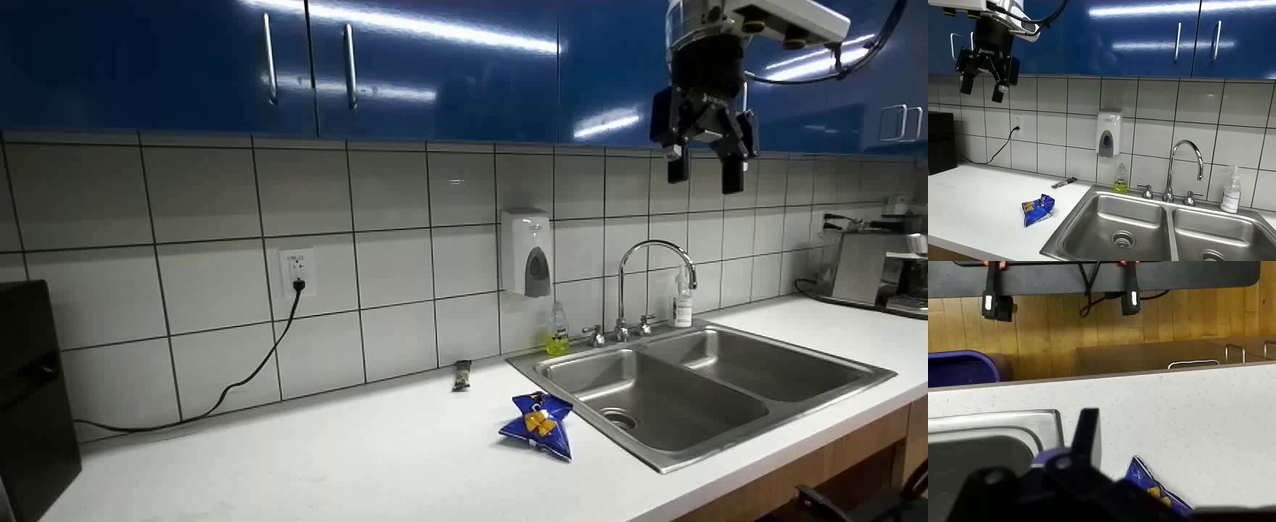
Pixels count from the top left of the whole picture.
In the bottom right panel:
Q1. Estimate depth: the pack seen at (1146, 475). A rough figure will do.
A1. 638 millimetres

Q2. how far away is the spot at pixel (1047, 313) from the camera in this shot
A rough figure will do.
A2. 1454 millimetres

Q3. what is distance of the spot at pixel (974, 362) to the camera
A rough figure will do.
A3. 1171 millimetres

